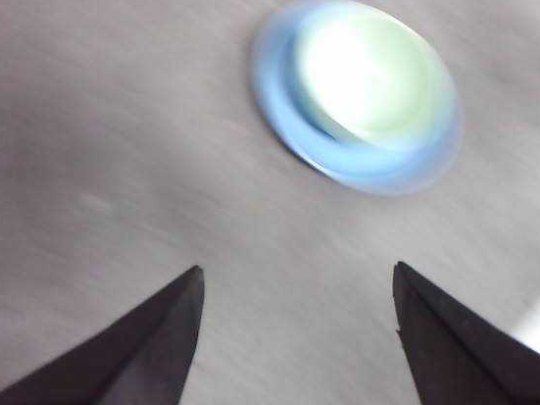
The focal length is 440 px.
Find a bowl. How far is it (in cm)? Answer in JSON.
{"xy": [367, 76], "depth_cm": 45.3}
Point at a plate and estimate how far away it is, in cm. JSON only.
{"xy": [278, 117], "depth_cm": 38.8}
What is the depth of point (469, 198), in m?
0.45
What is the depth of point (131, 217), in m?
0.33
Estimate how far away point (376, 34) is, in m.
0.43
